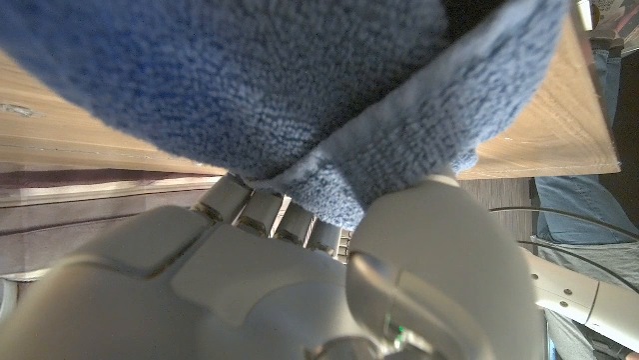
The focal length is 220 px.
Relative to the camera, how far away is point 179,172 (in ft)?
2.05

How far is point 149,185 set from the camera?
1.971ft

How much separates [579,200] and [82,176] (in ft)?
6.13

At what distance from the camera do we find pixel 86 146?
0.999 feet

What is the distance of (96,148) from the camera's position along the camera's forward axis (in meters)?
0.32

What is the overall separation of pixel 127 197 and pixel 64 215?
119 millimetres

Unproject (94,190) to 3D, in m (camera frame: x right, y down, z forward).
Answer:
(-0.563, 0.006, 0.549)

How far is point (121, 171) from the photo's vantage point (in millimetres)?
573

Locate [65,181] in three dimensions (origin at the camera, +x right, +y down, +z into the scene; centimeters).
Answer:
(-60.0, -1.4, 51.9)

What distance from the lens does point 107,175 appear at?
0.56 meters

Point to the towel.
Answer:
(271, 91)

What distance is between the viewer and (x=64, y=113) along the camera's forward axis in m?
0.18

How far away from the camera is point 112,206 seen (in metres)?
0.57
